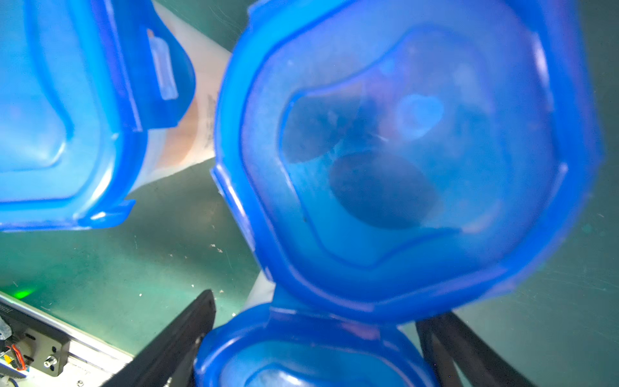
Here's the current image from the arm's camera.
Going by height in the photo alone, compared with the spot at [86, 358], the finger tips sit higher.
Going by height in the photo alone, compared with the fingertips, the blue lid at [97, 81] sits higher.
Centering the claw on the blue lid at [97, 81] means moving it 0.056 metres left and 0.084 metres up.
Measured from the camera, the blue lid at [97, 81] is 0.057 metres away.
